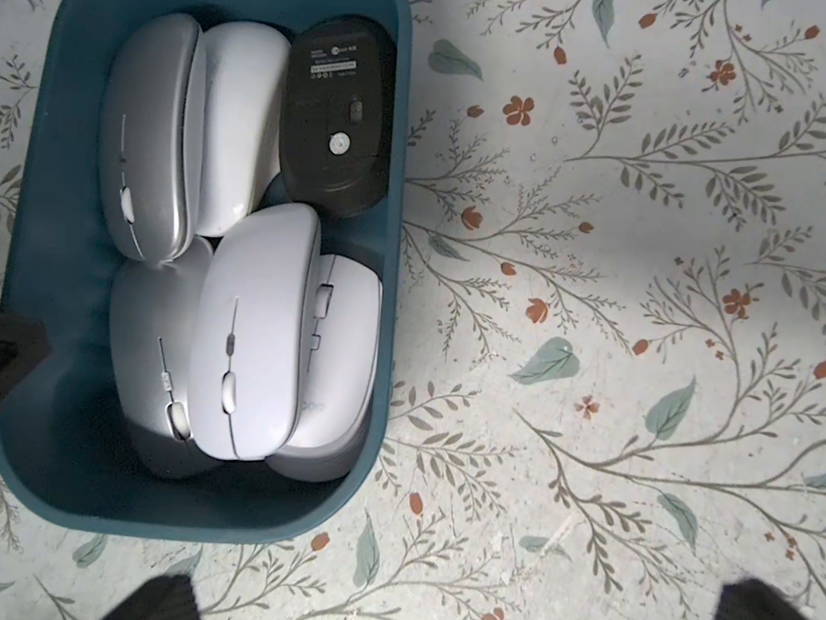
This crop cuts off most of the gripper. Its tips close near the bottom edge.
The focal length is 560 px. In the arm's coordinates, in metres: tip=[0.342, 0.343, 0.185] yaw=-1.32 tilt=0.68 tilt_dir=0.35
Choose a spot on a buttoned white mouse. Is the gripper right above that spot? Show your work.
Buttoned white mouse: pixel (346, 318)
Going straight down, the gripper lands at: (494, 490)
Error right in the picture ~ -0.067 m
Error up in the picture ~ 0.071 m
Picture right, in the arm's axes = (cos(yaw), sin(yaw)) = (cos(-1.32), sin(-1.32)) = (0.248, -0.969)
Picture up, in the arm's axes = (-sin(yaw), cos(yaw)) = (0.969, 0.248)
Move = error right * picture right + error up * picture up = -0.067 * (0.248, -0.969) + 0.071 * (0.969, 0.248) = (0.052, 0.083) m
Target = tip + move = (0.342, 0.343) + (0.052, 0.083) = (0.394, 0.426) m
Distance to move = sqrt(0.052**2 + 0.083**2) = 0.098 m
Lined up (within 0.02 m)? 0.098 >= 0.02, so no
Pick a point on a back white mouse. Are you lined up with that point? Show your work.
Back white mouse: pixel (239, 127)
Going straight down, the gripper lands at: (494, 490)
Error right in the picture ~ -0.124 m
Error up in the picture ~ 0.160 m
Picture right, in the arm's axes = (cos(yaw), sin(yaw)) = (cos(-1.32), sin(-1.32)) = (0.248, -0.969)
Picture up, in the arm's axes = (-sin(yaw), cos(yaw)) = (0.969, 0.248)
Move = error right * picture right + error up * picture up = -0.124 * (0.248, -0.969) + 0.160 * (0.969, 0.248) = (0.124, 0.160) m
Target = tip + move = (0.342, 0.343) + (0.124, 0.160) = (0.466, 0.503) m
Distance to move = sqrt(0.124**2 + 0.160**2) = 0.202 m
Lined up (within 0.02 m)? 0.202 >= 0.02, so no
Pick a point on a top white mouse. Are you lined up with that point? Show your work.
Top white mouse: pixel (252, 334)
Going straight down, the gripper lands at: (494, 490)
Error right in the picture ~ -0.100 m
Error up in the picture ~ 0.062 m
Picture right, in the arm's axes = (cos(yaw), sin(yaw)) = (cos(-1.32), sin(-1.32)) = (0.248, -0.969)
Picture up, in the arm's axes = (-sin(yaw), cos(yaw)) = (0.969, 0.248)
Move = error right * picture right + error up * picture up = -0.100 * (0.248, -0.969) + 0.062 * (0.969, 0.248) = (0.035, 0.112) m
Target = tip + move = (0.342, 0.343) + (0.035, 0.112) = (0.377, 0.455) m
Distance to move = sqrt(0.035**2 + 0.112**2) = 0.117 m
Lined up (within 0.02 m)? 0.117 >= 0.02, so no
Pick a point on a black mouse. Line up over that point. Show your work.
Black mouse: pixel (338, 119)
Going straight down, the gripper lands at: (494, 490)
Error right in the picture ~ -0.074 m
Error up in the picture ~ 0.159 m
Picture right, in the arm's axes = (cos(yaw), sin(yaw)) = (cos(-1.32), sin(-1.32)) = (0.248, -0.969)
Picture up, in the arm's axes = (-sin(yaw), cos(yaw)) = (0.969, 0.248)
Move = error right * picture right + error up * picture up = -0.074 * (0.248, -0.969) + 0.159 * (0.969, 0.248) = (0.136, 0.111) m
Target = tip + move = (0.342, 0.343) + (0.136, 0.111) = (0.478, 0.454) m
Distance to move = sqrt(0.136**2 + 0.111**2) = 0.176 m
Lined up before moving (within 0.02 m)? 0.176 >= 0.02, so no
